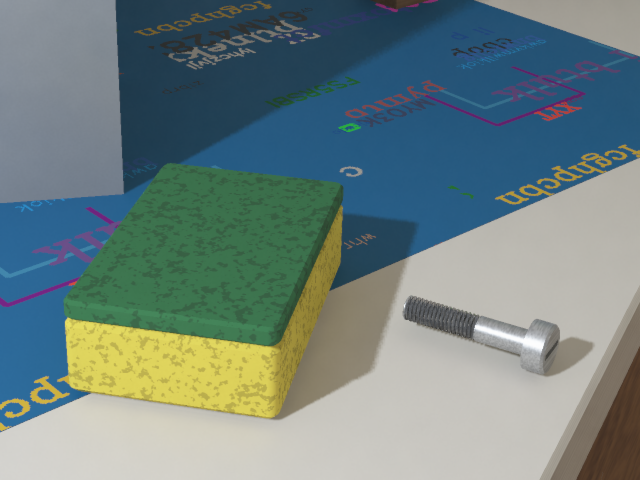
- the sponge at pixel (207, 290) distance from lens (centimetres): 37.2
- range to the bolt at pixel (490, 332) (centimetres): 39.6
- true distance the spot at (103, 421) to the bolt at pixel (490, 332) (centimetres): 11.4
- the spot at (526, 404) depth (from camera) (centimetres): 38.1
